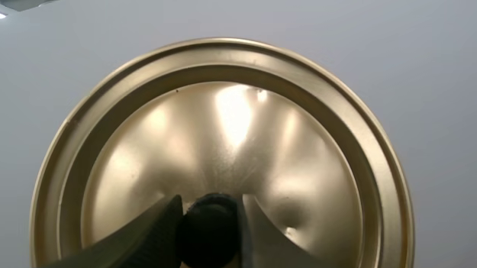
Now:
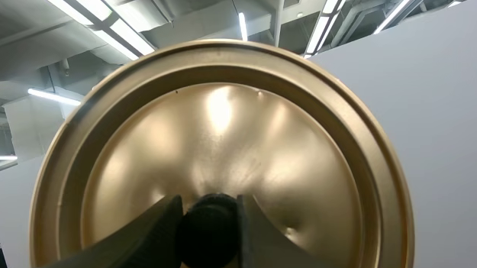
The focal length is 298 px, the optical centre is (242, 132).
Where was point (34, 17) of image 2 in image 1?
out of view
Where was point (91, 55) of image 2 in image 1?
out of view
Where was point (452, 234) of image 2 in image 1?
[430, 161]
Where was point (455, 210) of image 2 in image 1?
[437, 135]
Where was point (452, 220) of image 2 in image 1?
[433, 146]
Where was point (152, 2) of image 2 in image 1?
out of view
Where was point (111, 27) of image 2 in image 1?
out of view
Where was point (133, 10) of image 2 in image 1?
out of view
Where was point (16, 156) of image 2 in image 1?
out of view
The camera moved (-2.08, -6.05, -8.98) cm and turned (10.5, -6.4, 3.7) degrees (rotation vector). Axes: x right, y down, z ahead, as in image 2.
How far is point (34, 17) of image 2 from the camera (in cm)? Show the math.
In image 1: out of view, so can't triangulate
Estimated depth ≈ 205.7 cm
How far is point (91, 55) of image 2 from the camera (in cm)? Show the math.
In image 1: out of view, so can't triangulate
Estimated depth ≈ 342.8 cm
